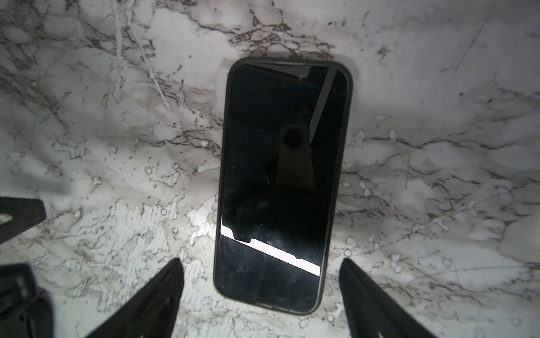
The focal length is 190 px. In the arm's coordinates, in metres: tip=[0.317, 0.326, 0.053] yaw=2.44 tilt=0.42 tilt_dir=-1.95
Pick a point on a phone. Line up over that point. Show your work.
Phone: pixel (287, 100)
Spot straight below the gripper: (267, 239)
Error right in the image ≈ 0.013 m
Error up in the image ≈ 0.084 m
Image right, in the arm's axes = (cos(yaw), sin(yaw)) = (cos(2.44), sin(2.44)) = (-0.764, 0.645)
Image up, in the arm's axes = (-sin(yaw), cos(yaw)) = (-0.645, -0.764)
Move = error right × image right + error up × image up = 0.013 × (-0.764, 0.645) + 0.084 × (-0.645, -0.764) = (-0.064, -0.056) m
Goal = tip + move = (0.317, 0.326) + (-0.064, -0.056) = (0.253, 0.270) m
Length of the move = √((-0.064)² + (-0.056)²) = 0.085 m
Lined up to begin with (within 0.02 m)? 0.085 ≥ 0.02, so no
